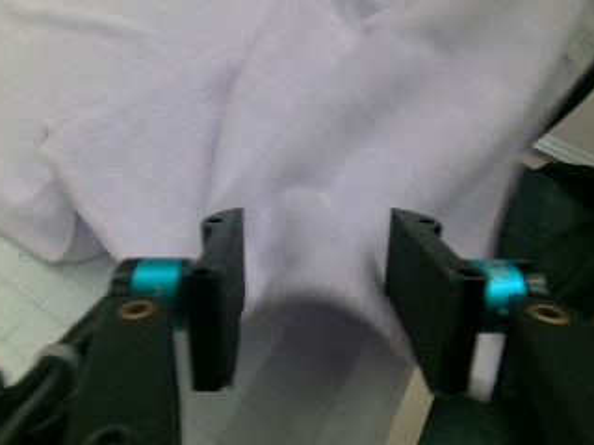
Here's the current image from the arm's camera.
Input: Estimate depth: the spot at <208, 364>.
Output: about 3.1 inches
Input: Give the depth of the spot at <338, 340> relative to the camera.
Output: about 8.0 inches
Input: Identify whichever of the spot at <75, 49> and the spot at <459, 368> lies farther from the camera.
Output: the spot at <75, 49>
